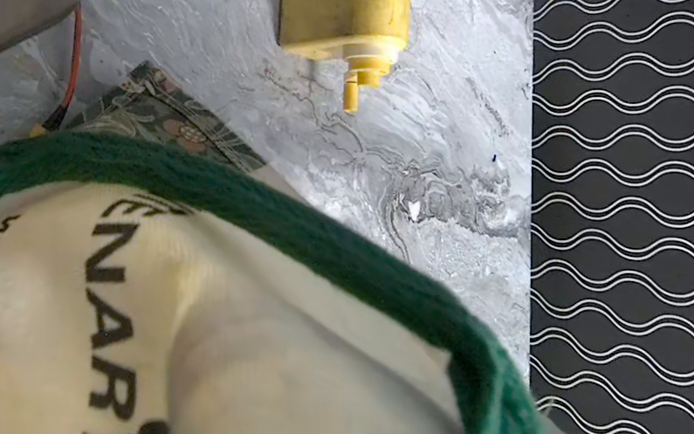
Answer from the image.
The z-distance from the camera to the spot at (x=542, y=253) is 882 millimetres.
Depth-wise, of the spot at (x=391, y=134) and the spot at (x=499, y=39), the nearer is the spot at (x=391, y=134).
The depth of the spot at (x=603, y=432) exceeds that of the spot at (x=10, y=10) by 789 millimetres.
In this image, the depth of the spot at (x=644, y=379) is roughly 829 millimetres.
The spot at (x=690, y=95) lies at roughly 789 millimetres from the camera.
